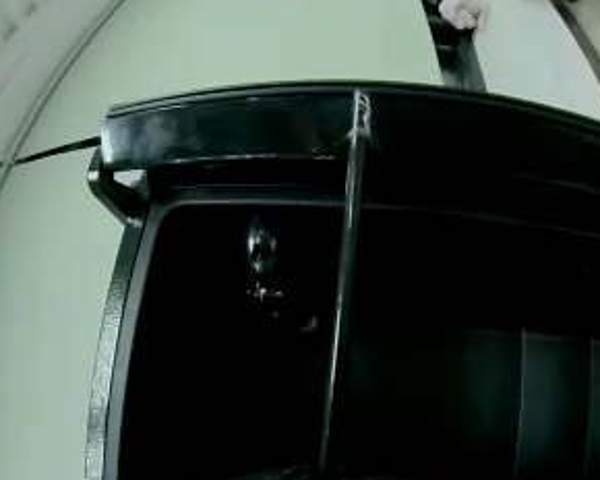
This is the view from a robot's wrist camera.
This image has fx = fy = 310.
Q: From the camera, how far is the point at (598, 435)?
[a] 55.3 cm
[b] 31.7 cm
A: [b]
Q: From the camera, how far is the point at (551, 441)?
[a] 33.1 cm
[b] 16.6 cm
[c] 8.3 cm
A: [a]
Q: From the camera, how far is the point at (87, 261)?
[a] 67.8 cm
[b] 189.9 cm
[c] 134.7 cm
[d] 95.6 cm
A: [d]
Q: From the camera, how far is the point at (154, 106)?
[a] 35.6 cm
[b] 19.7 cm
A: [b]
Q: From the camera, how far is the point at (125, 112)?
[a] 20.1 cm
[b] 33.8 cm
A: [a]
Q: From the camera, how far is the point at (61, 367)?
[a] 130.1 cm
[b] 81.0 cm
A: [b]
